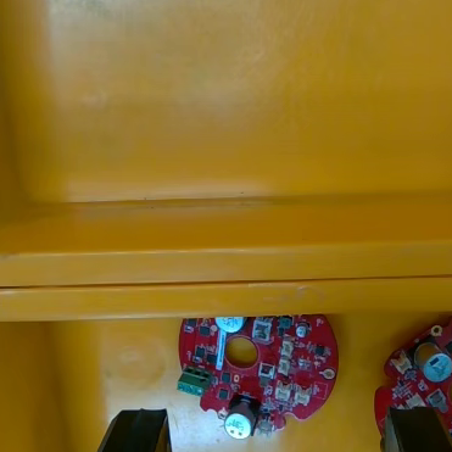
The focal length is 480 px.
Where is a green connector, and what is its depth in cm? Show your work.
Pixel: (189, 381)
Endpoints: (181, 377), (210, 385)
Apparent span = √((210 − 181)² + (385 − 377)²) = 30 px
Physical span ≈ 1.7 cm
Depth = focal length × physical span / apparent span = 480 × 1.7 / 30 = 27.2 cm
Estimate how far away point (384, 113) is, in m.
0.24
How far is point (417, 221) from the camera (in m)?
0.21
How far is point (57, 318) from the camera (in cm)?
20.4
